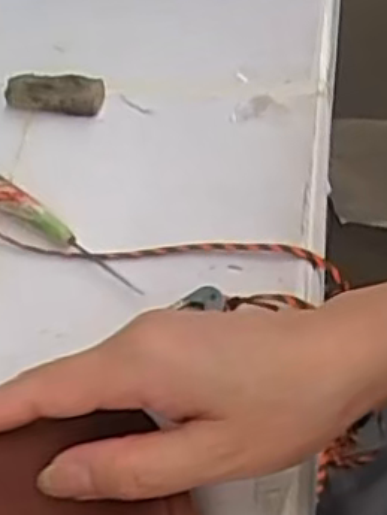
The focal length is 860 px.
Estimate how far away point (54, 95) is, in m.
0.461
